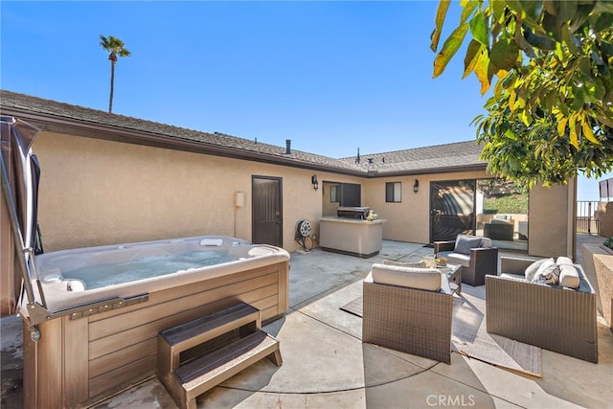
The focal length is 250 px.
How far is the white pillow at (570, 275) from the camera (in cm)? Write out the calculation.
Endpoints: (569, 265), (569, 288)
Physical size ~ 26.7 cm
Apparent size = 288 - 265 = 23 px
Distance from the camera = focal length * physical size / apparent size = 250 * 26.7 / 23 = 290.2 cm
